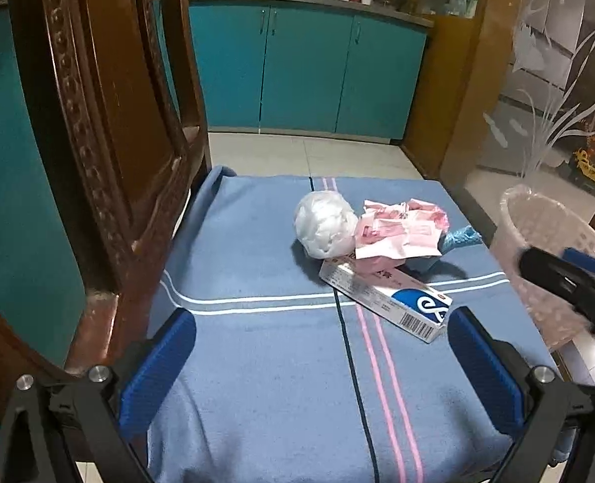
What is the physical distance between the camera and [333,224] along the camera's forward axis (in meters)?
0.284

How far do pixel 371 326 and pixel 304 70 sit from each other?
57.36 inches

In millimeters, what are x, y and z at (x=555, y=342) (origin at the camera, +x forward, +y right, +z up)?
(313, 376, -159)

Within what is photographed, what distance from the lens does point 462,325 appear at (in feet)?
0.308

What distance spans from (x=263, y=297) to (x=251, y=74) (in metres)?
1.419

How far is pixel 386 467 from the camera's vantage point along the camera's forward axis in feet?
0.577

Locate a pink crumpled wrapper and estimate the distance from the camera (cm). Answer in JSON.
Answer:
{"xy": [397, 230], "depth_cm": 26.6}

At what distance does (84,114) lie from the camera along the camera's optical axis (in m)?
0.132

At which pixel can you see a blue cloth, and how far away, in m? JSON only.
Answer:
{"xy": [284, 352], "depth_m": 0.251}

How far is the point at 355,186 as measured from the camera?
0.460m

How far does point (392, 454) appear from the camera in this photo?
0.601ft

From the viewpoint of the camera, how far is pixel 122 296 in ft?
0.549

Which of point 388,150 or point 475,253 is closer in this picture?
point 475,253

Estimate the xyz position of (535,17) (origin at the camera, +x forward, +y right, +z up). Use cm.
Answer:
(56.1, 77.5, 73.5)

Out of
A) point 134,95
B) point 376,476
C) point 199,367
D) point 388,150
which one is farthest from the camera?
point 388,150

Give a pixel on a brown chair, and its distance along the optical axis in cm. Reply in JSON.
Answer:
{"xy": [98, 104], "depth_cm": 14.6}

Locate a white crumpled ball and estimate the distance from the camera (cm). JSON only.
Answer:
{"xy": [324, 226], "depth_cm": 28.6}

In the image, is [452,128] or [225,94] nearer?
[452,128]

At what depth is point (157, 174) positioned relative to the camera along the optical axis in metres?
0.249

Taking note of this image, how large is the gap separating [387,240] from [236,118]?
1.486 meters

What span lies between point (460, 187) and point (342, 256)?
110.4 centimetres
